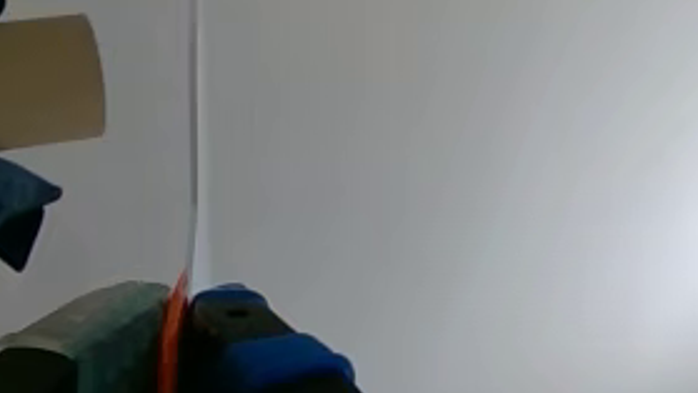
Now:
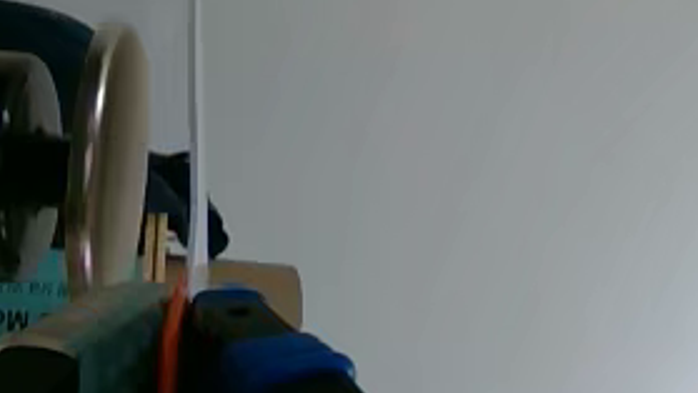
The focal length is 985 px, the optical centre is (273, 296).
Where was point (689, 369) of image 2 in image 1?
[553, 41]
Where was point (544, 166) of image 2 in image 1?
out of view
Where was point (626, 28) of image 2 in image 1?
out of view
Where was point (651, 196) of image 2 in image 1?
out of view
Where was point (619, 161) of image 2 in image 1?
out of view
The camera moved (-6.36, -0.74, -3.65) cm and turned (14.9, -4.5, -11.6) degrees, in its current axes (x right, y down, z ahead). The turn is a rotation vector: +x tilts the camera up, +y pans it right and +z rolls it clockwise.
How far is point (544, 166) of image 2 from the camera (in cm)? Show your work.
In image 1: out of view, so can't triangulate
Depth by eye ~ 108.1 cm
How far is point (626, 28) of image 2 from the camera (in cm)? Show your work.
In image 1: out of view, so can't triangulate
Depth by eye ~ 98.6 cm
